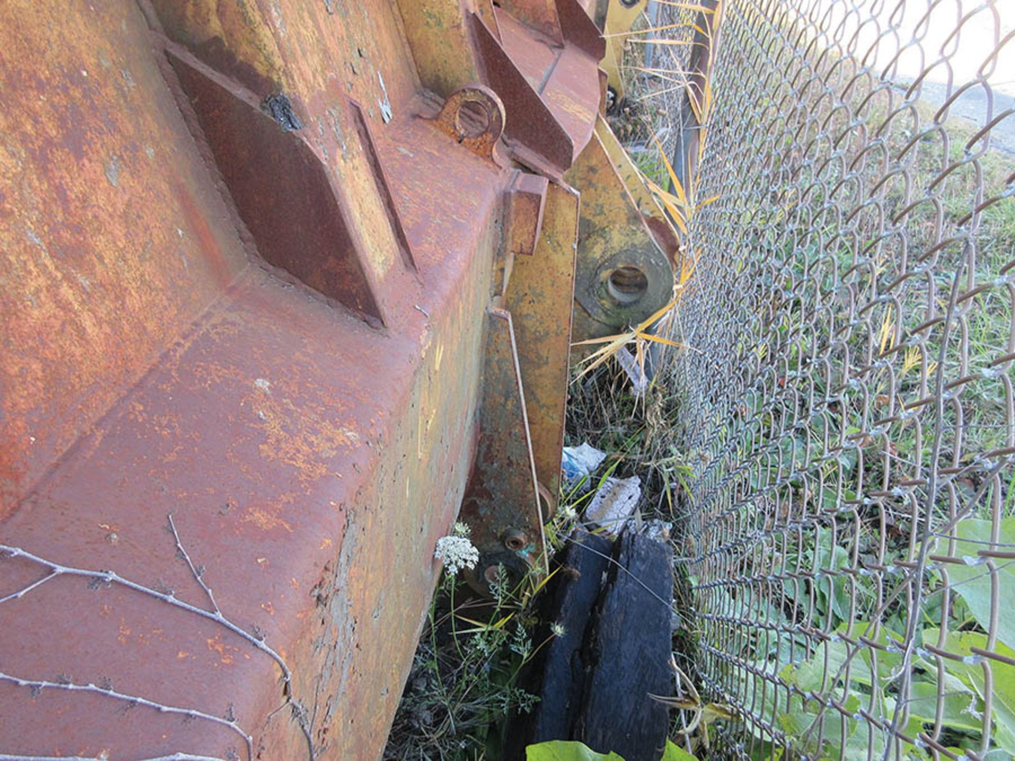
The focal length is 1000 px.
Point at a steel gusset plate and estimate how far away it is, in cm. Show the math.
Location: (503, 467)
Opposite edges: (500, 308), (513, 581)
Span in the image = √((513 - 500)² + (581 - 308)²) = 273 px
Actual span ≈ 46.4 cm
Depth = focal length · actual span / span in the image = 1000 · 46.4 / 273 = 170.0 cm
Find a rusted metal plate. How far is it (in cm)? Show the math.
Location: (547, 329)
Opposite edges: (550, 186), (553, 499)
Span in the image = √((553 - 550)² + (499 - 186)²) = 313 px
Actual span ≈ 56.3 cm
Depth = focal length · actual span / span in the image = 1000 · 56.3 / 313 = 179.9 cm
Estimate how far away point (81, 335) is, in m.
0.87
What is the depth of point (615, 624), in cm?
159.3
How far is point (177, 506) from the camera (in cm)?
86.5
